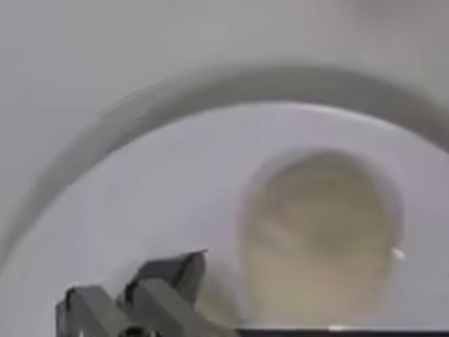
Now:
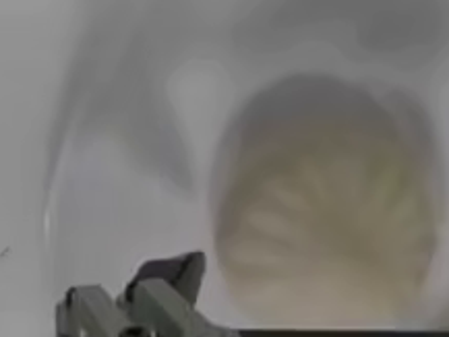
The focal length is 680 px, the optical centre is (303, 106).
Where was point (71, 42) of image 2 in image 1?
[2, 219]
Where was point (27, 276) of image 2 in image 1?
out of view
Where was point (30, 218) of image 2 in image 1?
out of view
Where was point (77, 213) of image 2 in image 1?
out of view
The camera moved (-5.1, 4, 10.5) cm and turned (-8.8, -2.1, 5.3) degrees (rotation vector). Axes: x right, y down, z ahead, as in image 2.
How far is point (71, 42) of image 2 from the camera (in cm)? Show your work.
Match in image 1: (2, 219)
Lens distortion: small
Without the rotation = (2, 219) rotated by (8.8, 2.1, -5.3) degrees = (42, 138)
Shift in y = 138 − 42 = 96 px
Pixels from centre = 138 − 106 = 32 px
Depth = (focal length × move down − pixels from centre × move ahead) ÷ shift = (680 × 4 − 32 × 10.5) ÷ 96 = (2720 − 336) ÷ 96 = 2384 ÷ 96 = 24.8 cm
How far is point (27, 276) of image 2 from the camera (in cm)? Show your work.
Match in image 1: out of view, so can't triangulate
Depth by eye ≈ 25.4 cm
